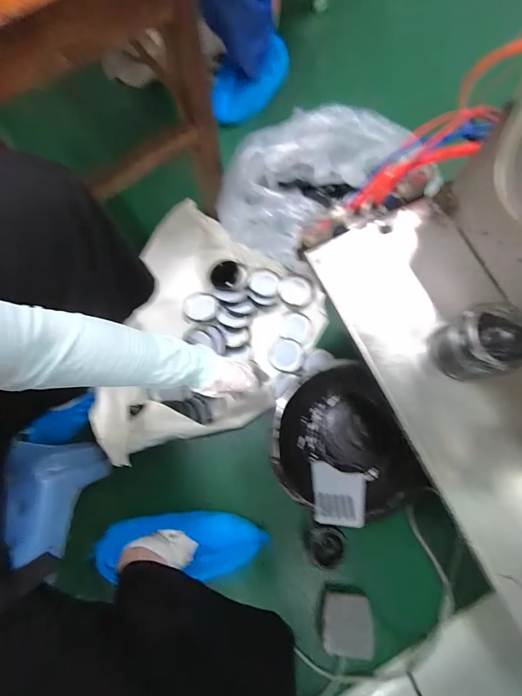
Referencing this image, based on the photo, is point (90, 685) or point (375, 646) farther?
point (375, 646)

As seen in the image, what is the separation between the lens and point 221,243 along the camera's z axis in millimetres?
715

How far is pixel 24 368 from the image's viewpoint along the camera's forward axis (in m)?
0.277

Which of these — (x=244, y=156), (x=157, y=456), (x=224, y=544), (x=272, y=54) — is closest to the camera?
(x=224, y=544)

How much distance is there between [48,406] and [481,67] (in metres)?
0.659

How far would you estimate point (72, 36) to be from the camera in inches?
11.81

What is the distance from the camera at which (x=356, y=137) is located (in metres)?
0.677

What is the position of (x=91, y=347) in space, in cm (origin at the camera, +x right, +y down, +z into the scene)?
(-15.2, -0.1, 32.0)

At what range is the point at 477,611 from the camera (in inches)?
22.79

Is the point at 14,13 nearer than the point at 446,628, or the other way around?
the point at 14,13

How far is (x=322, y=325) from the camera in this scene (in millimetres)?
698

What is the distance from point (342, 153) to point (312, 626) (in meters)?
0.844

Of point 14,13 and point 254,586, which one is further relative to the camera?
point 254,586

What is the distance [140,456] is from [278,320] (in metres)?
0.374

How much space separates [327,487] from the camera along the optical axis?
59.7 centimetres

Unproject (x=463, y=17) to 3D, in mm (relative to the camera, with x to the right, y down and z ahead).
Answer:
(660, -1076, 1159)

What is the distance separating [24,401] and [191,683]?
0.402 meters

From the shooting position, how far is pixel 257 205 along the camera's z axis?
24.85 inches

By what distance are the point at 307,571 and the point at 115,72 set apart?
1.106 metres

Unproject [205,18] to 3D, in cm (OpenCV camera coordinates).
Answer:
(-10.4, -62.3, 67.2)

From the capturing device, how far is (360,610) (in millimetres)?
569

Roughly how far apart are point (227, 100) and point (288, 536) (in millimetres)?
909

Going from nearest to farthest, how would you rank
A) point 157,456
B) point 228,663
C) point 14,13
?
point 14,13 < point 228,663 < point 157,456
